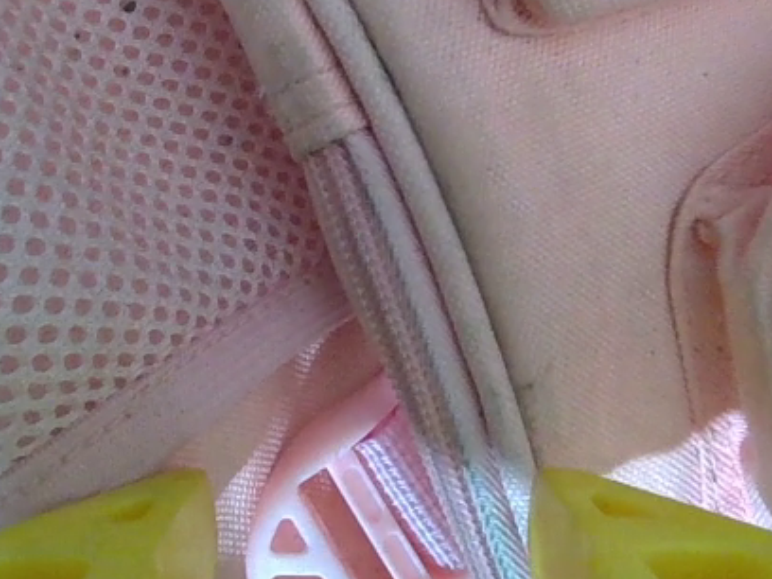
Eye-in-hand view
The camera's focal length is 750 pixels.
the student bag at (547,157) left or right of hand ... right
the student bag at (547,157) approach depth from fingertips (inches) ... 0.7
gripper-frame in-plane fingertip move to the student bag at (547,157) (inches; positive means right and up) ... 0.8, 1.6
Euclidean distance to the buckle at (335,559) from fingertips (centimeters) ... 1.4
